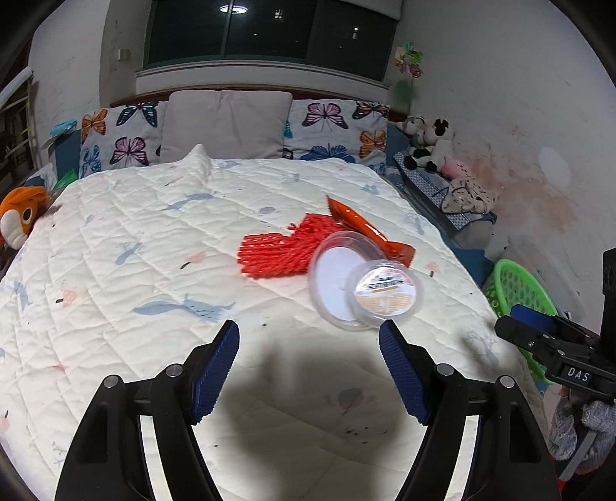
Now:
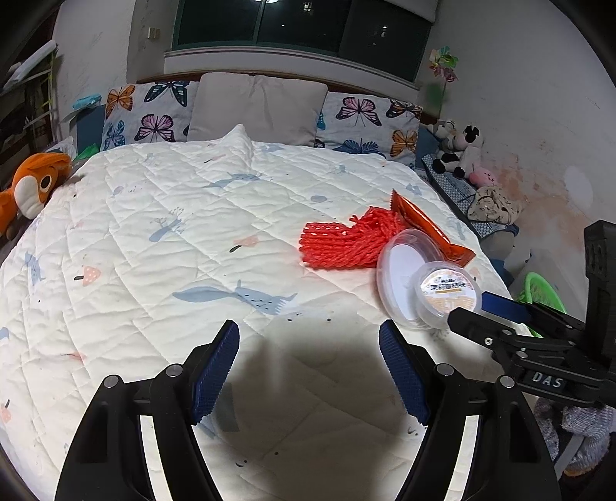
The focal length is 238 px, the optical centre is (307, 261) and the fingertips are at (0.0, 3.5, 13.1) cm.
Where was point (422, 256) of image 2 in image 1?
[363, 256]
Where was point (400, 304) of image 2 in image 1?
[331, 306]
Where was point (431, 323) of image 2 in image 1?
[371, 323]
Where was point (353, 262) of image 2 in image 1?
[288, 269]
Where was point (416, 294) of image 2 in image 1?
[353, 295]
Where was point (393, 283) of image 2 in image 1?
[322, 286]
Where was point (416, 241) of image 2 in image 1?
[353, 243]
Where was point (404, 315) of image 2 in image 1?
[337, 317]
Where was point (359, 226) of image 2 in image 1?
[297, 234]
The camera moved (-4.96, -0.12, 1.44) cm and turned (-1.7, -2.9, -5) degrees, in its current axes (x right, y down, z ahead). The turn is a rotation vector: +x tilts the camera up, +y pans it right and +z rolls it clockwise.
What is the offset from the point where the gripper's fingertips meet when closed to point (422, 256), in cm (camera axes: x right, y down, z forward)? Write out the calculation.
Same point in image 1: (363, 256)
Lens distortion: too large to triangulate
Depth ≈ 21.4 cm
Right of the camera ≈ 11.3 cm
Down from the camera ≈ -0.6 cm
Offset = (right, down, depth) - fingertips = (11.3, -0.6, 21.4) - (0.0, 3.5, 13.1) = (11.3, -4.1, 8.3) cm
If I closed now, would that point be between the fingertips? no
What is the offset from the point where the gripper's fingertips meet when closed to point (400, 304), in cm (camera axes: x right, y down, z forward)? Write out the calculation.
Same point in image 1: (331, 306)
Lens distortion: too large to triangulate
Depth ≈ 18.8 cm
Right of the camera ≈ 7.9 cm
Down from the camera ≈ 3.6 cm
Offset = (right, down, depth) - fingertips = (7.9, 3.6, 18.8) - (0.0, 3.5, 13.1) = (7.9, 0.1, 5.7) cm
If I closed now, would that point be between the fingertips? no
